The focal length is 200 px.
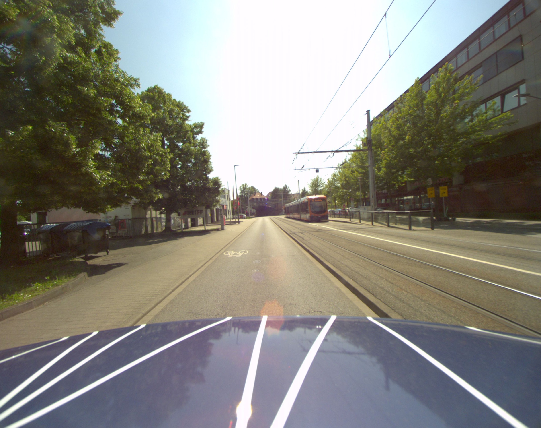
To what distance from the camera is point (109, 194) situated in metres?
6.27

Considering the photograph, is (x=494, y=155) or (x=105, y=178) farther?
(x=494, y=155)

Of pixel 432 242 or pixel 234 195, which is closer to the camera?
pixel 432 242

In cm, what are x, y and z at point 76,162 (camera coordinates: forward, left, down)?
(452, 444, -118)

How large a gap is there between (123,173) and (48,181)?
6.31 ft

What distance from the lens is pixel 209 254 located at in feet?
27.9

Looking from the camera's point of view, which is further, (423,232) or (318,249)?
(423,232)

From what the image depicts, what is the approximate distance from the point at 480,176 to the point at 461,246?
21237mm

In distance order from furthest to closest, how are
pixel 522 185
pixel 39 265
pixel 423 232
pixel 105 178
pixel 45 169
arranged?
pixel 522 185 > pixel 423 232 > pixel 39 265 > pixel 105 178 > pixel 45 169

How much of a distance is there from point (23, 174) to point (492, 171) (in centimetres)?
3190

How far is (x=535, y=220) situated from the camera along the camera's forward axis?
587 inches

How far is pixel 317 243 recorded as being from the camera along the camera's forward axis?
960 centimetres

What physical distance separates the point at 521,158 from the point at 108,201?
2976cm

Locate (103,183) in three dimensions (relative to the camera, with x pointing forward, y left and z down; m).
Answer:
(5.26, 4.42, -0.79)

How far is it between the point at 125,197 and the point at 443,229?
17.7 m

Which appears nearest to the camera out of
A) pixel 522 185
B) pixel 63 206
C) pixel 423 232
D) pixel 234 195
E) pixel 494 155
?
pixel 63 206

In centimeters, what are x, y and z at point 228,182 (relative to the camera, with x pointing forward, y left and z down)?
(3163, 669, -492)

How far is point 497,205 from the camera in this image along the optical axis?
58.7 feet

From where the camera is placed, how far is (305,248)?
8690 mm

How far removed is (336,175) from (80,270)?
3786 centimetres

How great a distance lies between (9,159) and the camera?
12.5 ft

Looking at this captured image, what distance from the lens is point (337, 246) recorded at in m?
8.79

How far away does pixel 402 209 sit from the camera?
3102cm
